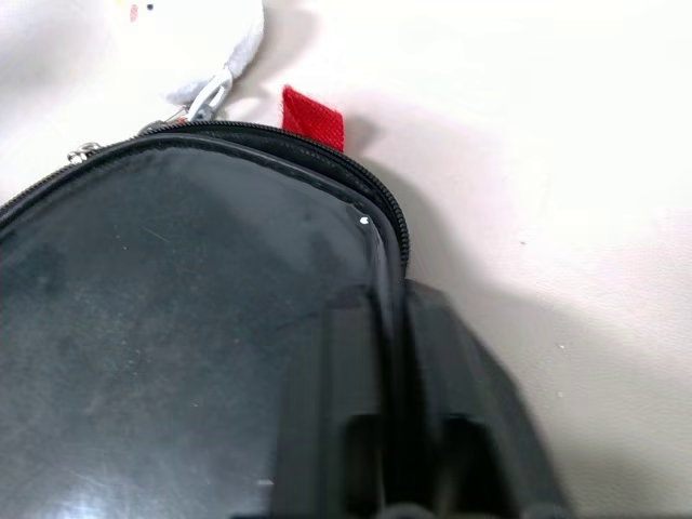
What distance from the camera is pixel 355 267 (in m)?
0.10

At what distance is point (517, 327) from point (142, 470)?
9.4 centimetres

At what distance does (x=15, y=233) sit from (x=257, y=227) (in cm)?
8.7

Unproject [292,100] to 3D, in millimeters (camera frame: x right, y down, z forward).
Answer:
(-14, -45, 118)

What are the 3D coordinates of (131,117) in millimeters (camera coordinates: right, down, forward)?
(-89, -60, 174)

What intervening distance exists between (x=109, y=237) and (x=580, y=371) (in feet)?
0.43

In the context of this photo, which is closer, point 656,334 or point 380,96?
point 656,334

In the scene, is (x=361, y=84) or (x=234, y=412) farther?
(x=361, y=84)

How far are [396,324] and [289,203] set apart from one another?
0.05 m

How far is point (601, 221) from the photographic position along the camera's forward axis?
11.1cm

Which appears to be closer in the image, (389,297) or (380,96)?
(389,297)

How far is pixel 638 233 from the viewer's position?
107 millimetres

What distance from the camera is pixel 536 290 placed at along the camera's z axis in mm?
107

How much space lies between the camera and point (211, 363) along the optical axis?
10.0cm

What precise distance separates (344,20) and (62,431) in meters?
0.17

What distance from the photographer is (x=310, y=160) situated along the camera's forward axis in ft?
0.38

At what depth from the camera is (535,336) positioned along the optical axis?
0.335ft

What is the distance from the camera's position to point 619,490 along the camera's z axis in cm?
8.7

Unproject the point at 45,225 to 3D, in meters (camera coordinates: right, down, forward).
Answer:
(-0.095, -0.011, 0.132)

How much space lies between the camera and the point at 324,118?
0.392 ft

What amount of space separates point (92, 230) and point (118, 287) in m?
0.02
